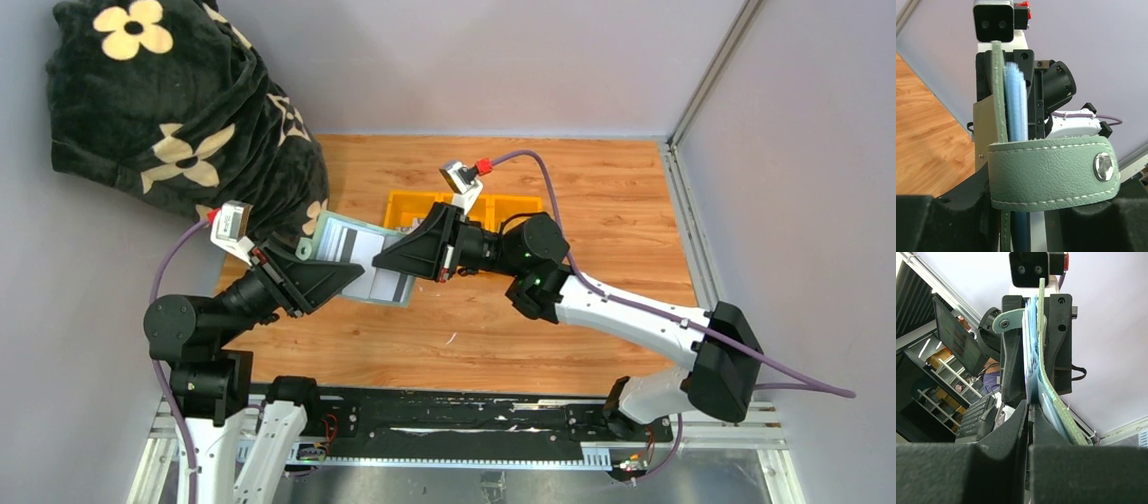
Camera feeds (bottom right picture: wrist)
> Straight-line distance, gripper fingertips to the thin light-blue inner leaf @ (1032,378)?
1.9 centimeters.
